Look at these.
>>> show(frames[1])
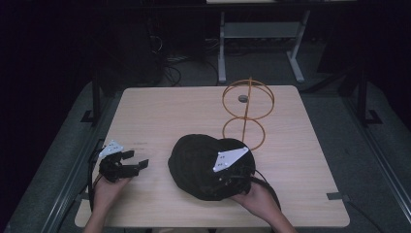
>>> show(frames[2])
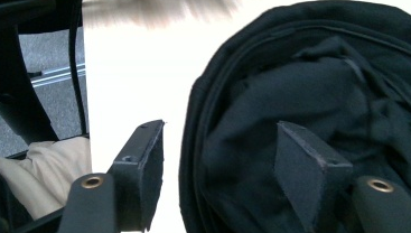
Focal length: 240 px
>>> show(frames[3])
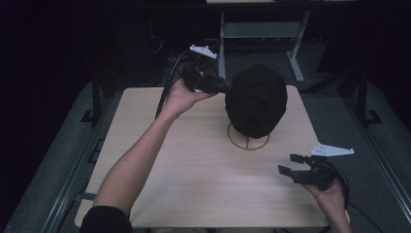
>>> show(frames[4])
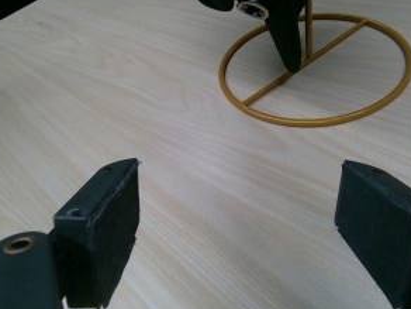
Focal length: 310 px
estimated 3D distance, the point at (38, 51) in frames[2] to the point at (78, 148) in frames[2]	1.188 m.
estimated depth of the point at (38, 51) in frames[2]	1.218 m.
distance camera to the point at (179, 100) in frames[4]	0.277 m.
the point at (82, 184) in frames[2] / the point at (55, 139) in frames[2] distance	0.525 m.
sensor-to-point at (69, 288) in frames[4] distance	0.068 m.
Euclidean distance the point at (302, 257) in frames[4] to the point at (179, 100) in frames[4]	0.171 m.
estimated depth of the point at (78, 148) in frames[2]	0.325 m.
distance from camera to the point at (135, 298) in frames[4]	0.171 m.
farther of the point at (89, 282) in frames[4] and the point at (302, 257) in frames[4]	The point at (302, 257) in frames[4].
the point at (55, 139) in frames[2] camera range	0.502 m.
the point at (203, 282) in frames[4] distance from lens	0.168 m.
